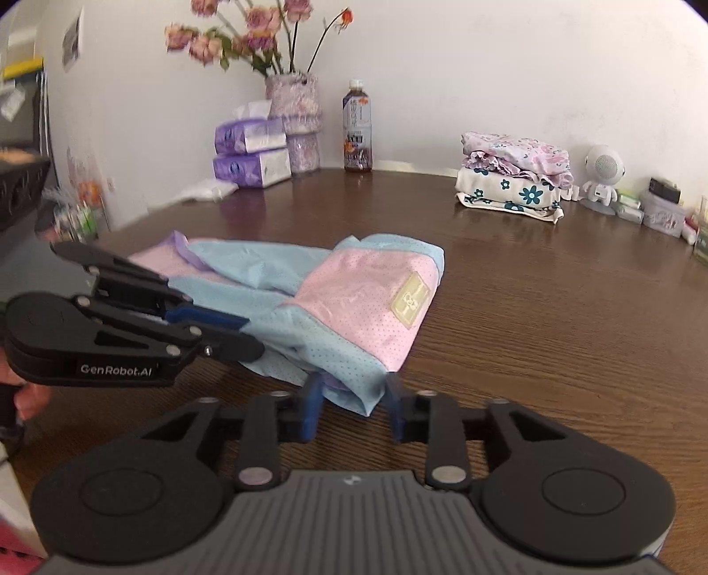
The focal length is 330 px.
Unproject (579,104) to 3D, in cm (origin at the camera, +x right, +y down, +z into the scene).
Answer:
(45.7, -39.6, 46.3)

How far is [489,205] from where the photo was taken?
461mm

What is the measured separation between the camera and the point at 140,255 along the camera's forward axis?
1.215 feet

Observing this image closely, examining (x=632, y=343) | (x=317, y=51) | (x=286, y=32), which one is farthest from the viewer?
(x=317, y=51)

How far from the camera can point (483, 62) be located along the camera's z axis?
0.510m

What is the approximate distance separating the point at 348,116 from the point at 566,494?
2.409 feet

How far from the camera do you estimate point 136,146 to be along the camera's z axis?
1.091 meters

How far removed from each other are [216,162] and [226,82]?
1.280 feet

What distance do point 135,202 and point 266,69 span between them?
3.511ft

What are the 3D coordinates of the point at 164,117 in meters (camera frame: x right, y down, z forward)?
(-0.707, -0.678, 0.946)

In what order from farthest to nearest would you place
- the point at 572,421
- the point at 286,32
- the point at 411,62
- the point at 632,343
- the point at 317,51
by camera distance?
the point at 317,51 → the point at 411,62 → the point at 286,32 → the point at 632,343 → the point at 572,421

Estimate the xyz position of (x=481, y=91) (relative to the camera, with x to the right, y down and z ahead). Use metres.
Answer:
(0.264, -0.431, 0.548)

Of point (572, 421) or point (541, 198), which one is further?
point (541, 198)

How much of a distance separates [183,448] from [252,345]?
0.128 metres

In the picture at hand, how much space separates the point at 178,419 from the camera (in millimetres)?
77

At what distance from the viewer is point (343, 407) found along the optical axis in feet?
0.560

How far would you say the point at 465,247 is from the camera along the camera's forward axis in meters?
0.343

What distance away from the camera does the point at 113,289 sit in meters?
0.159

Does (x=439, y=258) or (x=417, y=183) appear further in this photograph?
(x=417, y=183)

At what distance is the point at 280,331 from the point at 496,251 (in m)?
0.260

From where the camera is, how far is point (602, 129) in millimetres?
464

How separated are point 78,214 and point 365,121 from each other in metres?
1.610

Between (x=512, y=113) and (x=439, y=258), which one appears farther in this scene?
(x=512, y=113)
